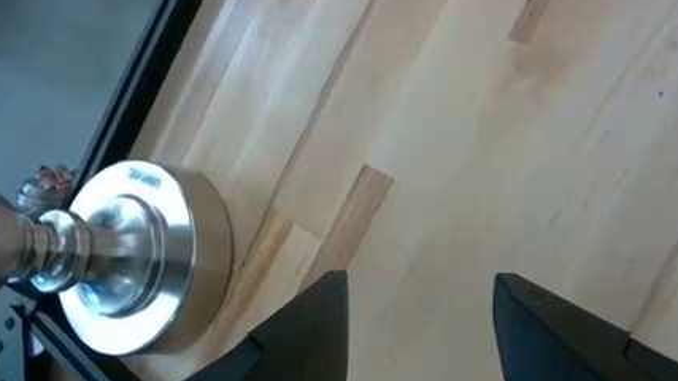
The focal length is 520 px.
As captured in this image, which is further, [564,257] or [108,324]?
[108,324]

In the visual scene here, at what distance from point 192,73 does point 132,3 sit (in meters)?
1.639

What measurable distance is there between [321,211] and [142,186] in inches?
4.66

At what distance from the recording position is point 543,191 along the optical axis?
0.827 feet

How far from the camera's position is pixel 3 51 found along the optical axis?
2.124 m

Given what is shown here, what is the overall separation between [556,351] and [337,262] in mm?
231

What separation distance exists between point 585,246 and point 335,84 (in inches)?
6.82

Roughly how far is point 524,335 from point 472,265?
0.597ft

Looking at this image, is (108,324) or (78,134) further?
(78,134)

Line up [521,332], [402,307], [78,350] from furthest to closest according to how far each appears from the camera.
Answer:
[78,350] > [402,307] > [521,332]

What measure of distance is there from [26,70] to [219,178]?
81.17 inches

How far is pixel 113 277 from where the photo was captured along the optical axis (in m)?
0.316

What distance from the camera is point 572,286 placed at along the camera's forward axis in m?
0.238

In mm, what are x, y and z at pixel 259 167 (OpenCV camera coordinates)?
(-51, -15, 341)

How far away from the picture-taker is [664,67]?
0.769 ft

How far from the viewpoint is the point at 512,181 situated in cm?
26.0

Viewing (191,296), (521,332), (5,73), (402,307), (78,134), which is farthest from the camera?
(5,73)

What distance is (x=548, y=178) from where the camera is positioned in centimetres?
25.2

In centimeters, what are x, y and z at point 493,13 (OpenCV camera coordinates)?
(8.5, -9.8, 28.1)

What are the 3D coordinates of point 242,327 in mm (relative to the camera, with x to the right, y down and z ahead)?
(-60, 87, 326)

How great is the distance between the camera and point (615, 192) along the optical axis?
9.27 inches

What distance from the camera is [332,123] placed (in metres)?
0.319

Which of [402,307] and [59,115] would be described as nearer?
[402,307]
